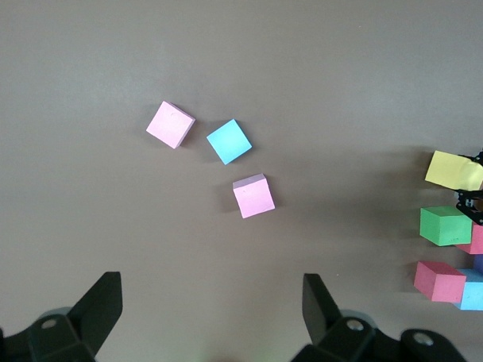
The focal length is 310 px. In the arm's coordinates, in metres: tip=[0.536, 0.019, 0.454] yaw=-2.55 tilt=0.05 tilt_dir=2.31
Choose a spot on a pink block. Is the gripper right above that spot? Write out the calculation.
Pink block: pixel (253, 193)
Where the gripper would land: (224, 174)
Gap right in the picture ≈ 0.053 m
Gap up in the picture ≈ -0.027 m
Picture right, in the arm's axes = (cos(yaw), sin(yaw)) = (cos(-2.55), sin(-2.55)) = (-0.830, -0.558)
Picture up, in the arm's axes = (-sin(yaw), cos(yaw)) = (0.558, -0.830)
Move = gap right × picture right + gap up × picture up = 0.053 × (-0.830, -0.558) + (-0.027) × (0.558, -0.830) = (-0.059, -0.007) m
New position = tip + move = (0.536, 0.019) + (-0.059, -0.007) = (0.477, 0.012) m
Length of the move = √((-0.059)² + (-0.007)²) = 0.059 m
Lined up (within 0.02 m)? 0.059 ≥ 0.02, so no
